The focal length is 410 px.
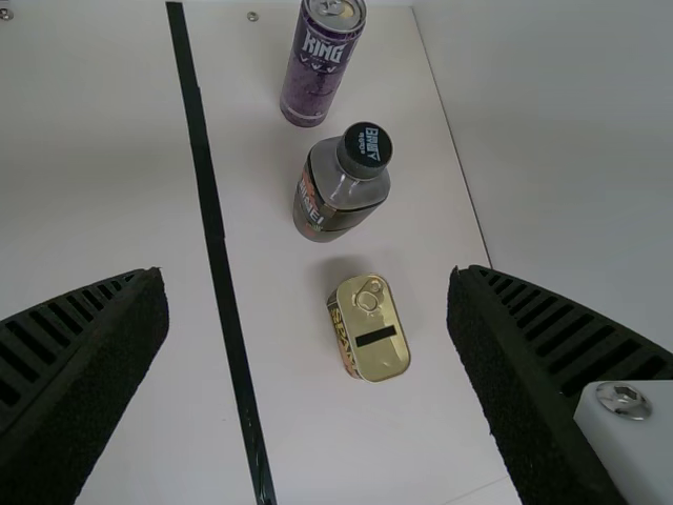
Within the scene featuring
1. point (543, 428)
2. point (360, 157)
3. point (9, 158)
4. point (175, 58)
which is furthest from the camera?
point (175, 58)

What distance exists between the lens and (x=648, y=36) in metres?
0.30

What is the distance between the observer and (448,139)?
1.744 feet

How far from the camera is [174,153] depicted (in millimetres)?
434

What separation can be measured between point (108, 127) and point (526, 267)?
1.542ft

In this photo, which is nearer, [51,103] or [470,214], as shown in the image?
[51,103]

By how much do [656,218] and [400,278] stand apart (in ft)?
0.78

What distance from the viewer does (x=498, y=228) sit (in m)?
0.48

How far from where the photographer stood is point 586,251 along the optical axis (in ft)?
1.26

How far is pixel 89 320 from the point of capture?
0.278ft

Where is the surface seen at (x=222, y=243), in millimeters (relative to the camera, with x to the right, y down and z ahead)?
(-118, -9, 424)

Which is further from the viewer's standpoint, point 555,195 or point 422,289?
point 422,289

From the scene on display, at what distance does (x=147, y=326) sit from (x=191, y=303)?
31.9 centimetres

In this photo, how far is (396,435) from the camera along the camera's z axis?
0.42m

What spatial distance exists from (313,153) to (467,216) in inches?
9.76

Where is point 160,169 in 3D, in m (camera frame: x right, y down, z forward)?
(-0.183, -0.085, 0.426)

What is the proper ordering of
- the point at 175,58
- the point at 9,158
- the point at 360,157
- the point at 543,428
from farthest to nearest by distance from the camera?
1. the point at 175,58
2. the point at 9,158
3. the point at 360,157
4. the point at 543,428

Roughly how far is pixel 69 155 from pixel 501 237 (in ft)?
1.55

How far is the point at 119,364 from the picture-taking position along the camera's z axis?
0.08 meters

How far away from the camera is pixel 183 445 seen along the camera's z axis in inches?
14.54

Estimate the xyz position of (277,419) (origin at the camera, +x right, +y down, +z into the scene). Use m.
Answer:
(-0.058, 0.161, 0.396)

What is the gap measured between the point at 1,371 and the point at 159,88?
0.45m
